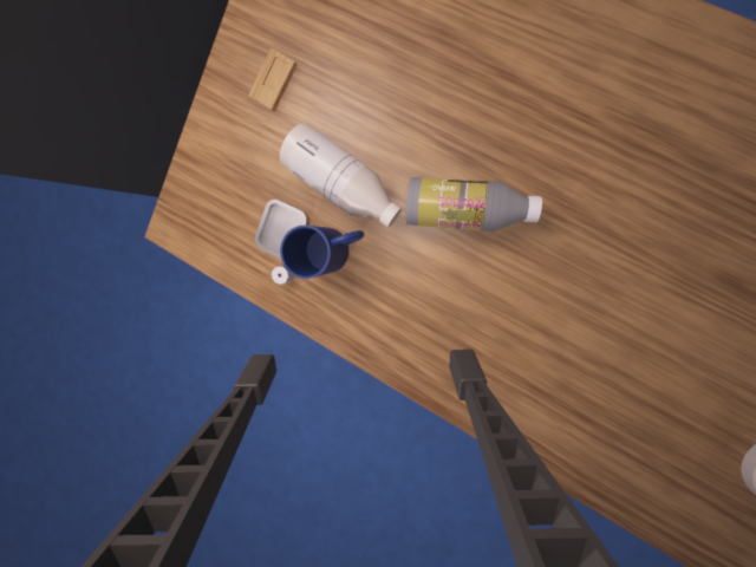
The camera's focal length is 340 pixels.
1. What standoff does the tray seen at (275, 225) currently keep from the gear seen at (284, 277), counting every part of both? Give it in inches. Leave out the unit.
0.3
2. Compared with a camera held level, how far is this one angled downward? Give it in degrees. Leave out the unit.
76
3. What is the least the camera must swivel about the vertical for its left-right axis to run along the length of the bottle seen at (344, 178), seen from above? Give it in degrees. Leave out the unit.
36
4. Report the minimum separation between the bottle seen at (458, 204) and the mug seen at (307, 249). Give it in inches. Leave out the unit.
2.2
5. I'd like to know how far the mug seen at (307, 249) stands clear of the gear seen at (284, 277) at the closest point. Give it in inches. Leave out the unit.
1.1
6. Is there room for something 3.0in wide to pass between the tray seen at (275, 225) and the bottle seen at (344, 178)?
Nope.
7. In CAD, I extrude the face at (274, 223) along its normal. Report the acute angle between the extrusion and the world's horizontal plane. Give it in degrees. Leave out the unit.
89
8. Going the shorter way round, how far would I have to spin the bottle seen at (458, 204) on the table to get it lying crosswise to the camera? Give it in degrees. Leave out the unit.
5
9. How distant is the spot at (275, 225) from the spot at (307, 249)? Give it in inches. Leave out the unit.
2.4
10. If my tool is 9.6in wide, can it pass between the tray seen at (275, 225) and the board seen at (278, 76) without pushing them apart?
Nope.
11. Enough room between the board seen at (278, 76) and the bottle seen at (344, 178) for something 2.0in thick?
Yep.
